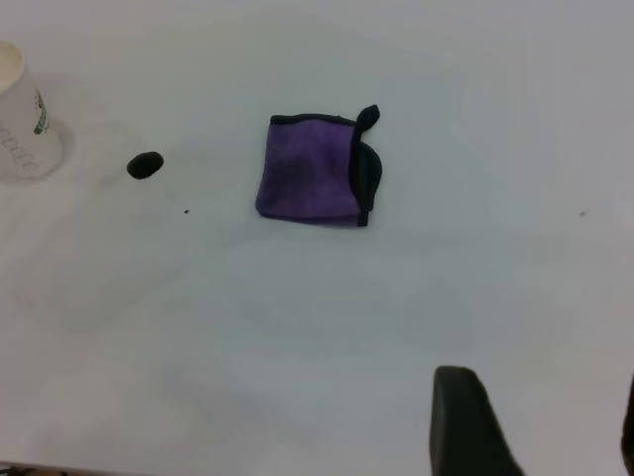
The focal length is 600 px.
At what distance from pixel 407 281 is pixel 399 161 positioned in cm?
13.6

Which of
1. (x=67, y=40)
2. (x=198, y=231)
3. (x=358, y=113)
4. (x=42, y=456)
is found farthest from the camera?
(x=67, y=40)

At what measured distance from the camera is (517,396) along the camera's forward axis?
466 mm

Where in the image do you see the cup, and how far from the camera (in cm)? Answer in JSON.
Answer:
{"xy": [22, 113], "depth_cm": 55.2}

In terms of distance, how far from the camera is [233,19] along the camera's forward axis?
72.9 cm

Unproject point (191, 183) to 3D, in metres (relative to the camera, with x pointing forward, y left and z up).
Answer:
(0.598, 0.119, 0.059)

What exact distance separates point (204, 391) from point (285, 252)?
0.14m

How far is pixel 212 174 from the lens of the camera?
1.978ft

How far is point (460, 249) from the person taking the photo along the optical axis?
539 millimetres

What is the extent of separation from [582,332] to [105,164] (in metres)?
0.47

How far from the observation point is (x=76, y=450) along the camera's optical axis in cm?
46.3

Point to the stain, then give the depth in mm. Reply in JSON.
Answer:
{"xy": [146, 166], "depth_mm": 614}

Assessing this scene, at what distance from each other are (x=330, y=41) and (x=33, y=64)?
346 mm

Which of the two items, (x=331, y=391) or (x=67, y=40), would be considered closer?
(x=331, y=391)

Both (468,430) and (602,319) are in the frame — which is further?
(602,319)

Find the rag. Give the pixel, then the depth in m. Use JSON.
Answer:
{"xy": [315, 170], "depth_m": 0.584}

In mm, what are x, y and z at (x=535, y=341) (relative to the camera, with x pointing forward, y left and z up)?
(489, -180, -79)

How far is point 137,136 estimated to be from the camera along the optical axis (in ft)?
2.09

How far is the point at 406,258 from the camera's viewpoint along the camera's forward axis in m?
0.54

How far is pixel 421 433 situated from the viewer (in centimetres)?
45.5
